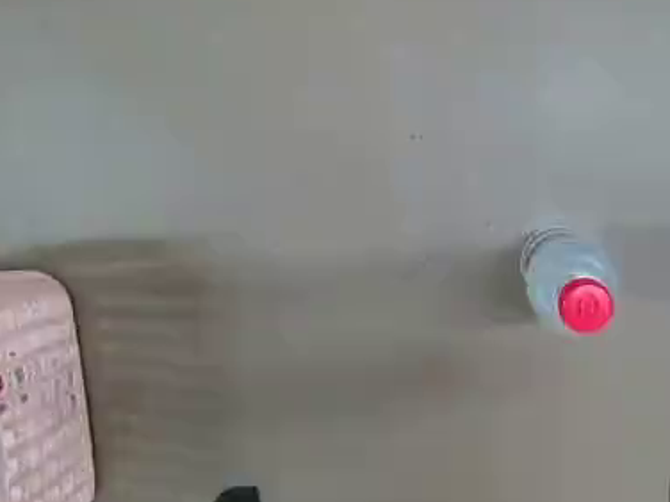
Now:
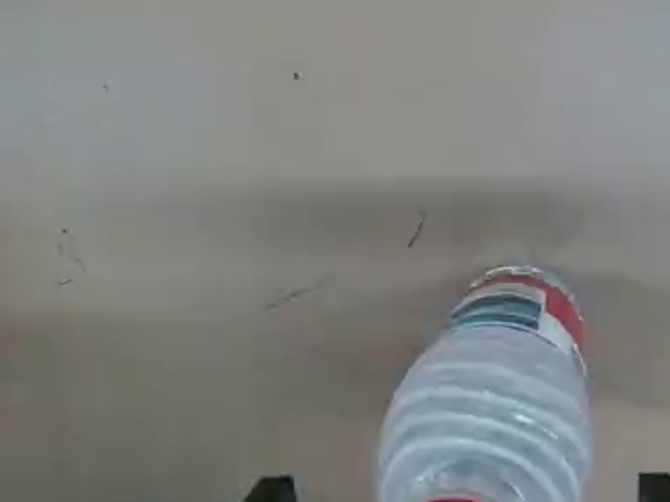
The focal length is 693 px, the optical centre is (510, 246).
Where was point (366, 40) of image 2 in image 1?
[453, 113]
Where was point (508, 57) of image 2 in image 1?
[534, 114]
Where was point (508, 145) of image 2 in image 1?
[539, 161]
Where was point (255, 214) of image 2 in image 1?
[397, 219]
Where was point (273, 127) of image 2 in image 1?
[404, 167]
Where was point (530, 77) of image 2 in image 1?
[546, 123]
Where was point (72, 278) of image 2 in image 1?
[286, 272]
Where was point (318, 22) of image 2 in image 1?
[424, 106]
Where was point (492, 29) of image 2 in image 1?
[523, 100]
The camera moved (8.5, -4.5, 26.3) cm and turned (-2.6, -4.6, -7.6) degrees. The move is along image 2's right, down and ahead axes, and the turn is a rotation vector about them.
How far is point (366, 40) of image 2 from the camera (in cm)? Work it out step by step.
Match in image 1: (453, 113)
Lens distortion: small
With the camera's turn undone = (453, 113) rotated by (2.6, 4.6, 7.6) degrees = (529, 78)
Disparity in x = 529 - 366 = 163 px
Pixels from centre = 529 - 510 = 19 px
Depth = (focal length * move right - pixels from centre * move ahead) / disparity = (693 * 8.5 - 19 * 26.3) / 163 = (5890.5 - 499.7) / 163 = 5390.8 / 163 = 33.1 cm
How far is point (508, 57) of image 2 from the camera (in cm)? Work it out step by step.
Match in image 1: (534, 114)
Lens distortion: small
With the camera's turn undone = (534, 114) rotated by (2.6, 4.6, 7.6) degrees = (610, 88)
Disparity in x = 610 - 508 = 102 px
Pixels from centre = 610 - 510 = 100 px
Depth = (focal length * move right - pixels from centre * move ahead) / disparity = (693 * 8.5 - 100 * 26.3) / 102 = (5890.5 - 2630) / 102 = 3260.5 / 102 = 32.0 cm
